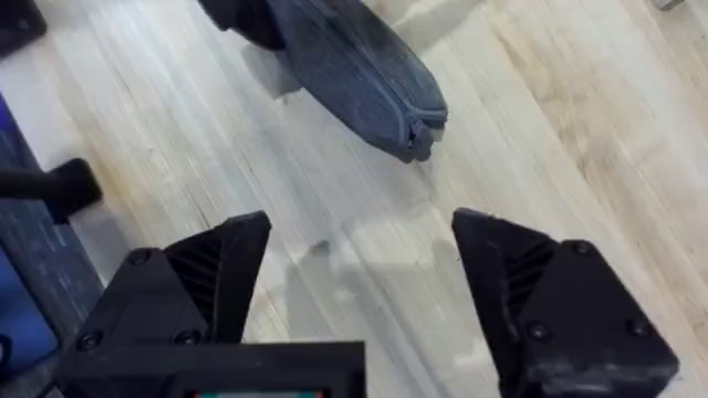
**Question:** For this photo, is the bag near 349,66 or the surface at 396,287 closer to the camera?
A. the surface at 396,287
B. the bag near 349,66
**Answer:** B

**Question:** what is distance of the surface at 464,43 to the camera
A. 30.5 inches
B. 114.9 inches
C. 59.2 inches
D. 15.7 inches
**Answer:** D

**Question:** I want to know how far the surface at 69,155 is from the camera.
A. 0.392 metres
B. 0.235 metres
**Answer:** A

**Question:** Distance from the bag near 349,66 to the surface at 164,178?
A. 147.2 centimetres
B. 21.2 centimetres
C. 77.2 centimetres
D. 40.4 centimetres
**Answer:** B

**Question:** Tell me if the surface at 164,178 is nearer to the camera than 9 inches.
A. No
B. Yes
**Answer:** A

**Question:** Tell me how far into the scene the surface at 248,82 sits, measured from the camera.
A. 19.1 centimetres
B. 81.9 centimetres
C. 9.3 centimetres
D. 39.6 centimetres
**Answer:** D

